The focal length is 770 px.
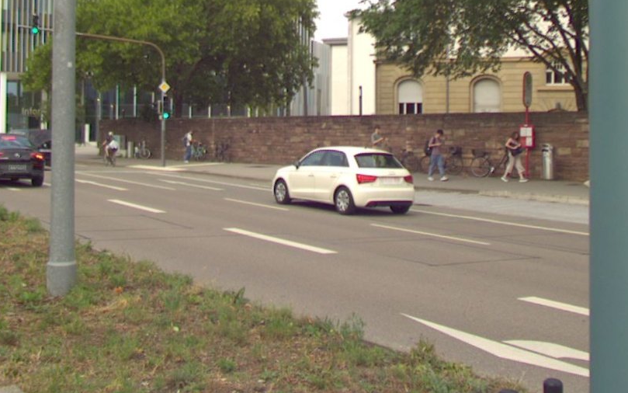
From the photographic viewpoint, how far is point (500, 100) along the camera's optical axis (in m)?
46.9

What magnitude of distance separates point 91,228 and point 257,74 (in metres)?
35.5

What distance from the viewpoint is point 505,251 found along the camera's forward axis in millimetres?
11616

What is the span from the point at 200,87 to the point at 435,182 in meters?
32.5

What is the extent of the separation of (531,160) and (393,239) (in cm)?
1602

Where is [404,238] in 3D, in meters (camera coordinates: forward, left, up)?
(12.76, -1.45, -0.63)

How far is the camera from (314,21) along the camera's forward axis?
4520 centimetres

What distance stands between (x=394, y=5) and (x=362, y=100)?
48125 millimetres

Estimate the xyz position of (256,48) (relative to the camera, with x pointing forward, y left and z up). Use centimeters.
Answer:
(4412, 334, 831)

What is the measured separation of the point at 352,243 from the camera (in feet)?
38.8

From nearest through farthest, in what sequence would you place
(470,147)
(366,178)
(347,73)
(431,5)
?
1. (366,178)
2. (431,5)
3. (470,147)
4. (347,73)

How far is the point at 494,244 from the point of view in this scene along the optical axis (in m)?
12.4

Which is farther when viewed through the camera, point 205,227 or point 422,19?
point 422,19

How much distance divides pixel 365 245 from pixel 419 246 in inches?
34.0

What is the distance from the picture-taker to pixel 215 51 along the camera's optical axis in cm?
4757

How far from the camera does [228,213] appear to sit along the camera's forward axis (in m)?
16.1

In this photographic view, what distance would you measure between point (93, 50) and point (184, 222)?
27867 millimetres

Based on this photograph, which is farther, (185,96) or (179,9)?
(185,96)

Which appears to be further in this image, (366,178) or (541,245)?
(366,178)

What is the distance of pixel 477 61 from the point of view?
991 inches

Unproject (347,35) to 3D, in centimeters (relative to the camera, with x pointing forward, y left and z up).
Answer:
(7436, -315, 1521)

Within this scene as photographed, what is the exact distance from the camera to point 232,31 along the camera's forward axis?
41751 millimetres

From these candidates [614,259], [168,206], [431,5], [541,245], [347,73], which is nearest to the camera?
[614,259]
